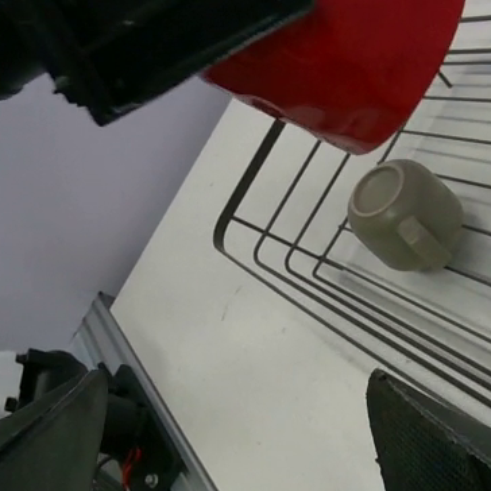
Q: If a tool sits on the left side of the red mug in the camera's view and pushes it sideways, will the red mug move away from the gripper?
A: yes
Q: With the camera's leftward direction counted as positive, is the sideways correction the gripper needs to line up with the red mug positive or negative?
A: negative
